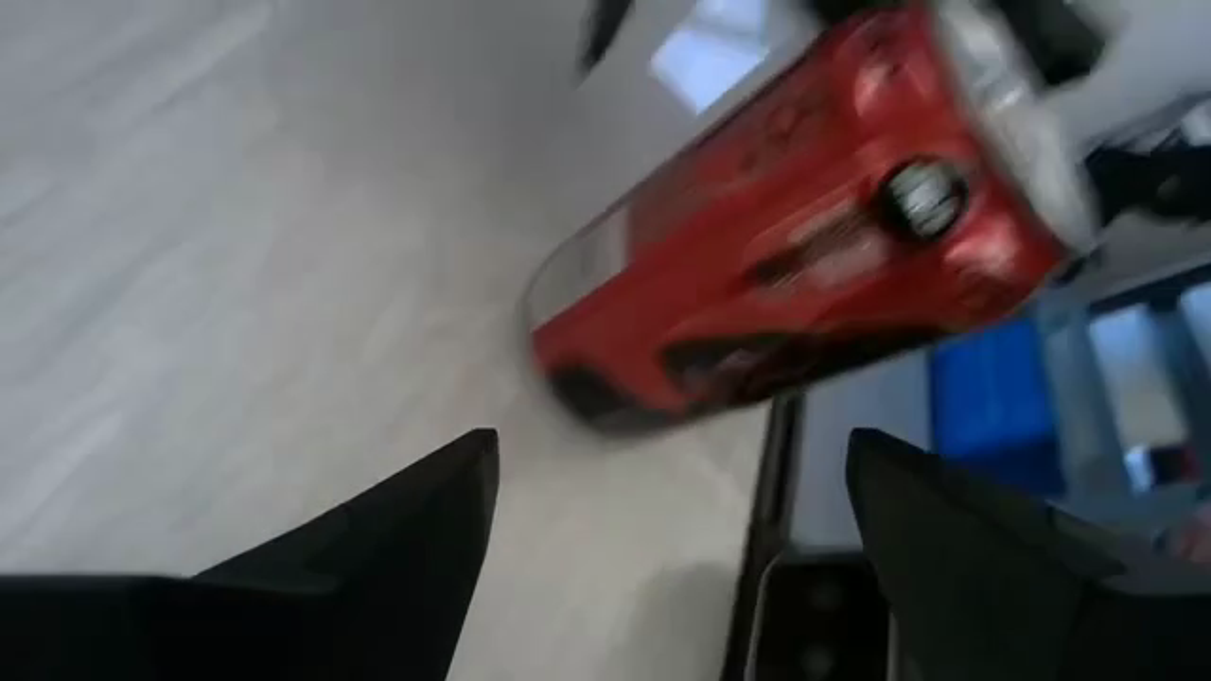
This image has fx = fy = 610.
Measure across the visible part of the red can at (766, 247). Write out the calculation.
Physical size: about 12.3 cm
Opposite edges: (538, 362), (1043, 110)
Size in the image = sqrt((1043 - 538)^2 + (362 - 110)^2) = 564 px
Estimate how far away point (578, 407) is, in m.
0.17
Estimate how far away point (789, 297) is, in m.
0.12
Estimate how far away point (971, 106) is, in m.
0.09
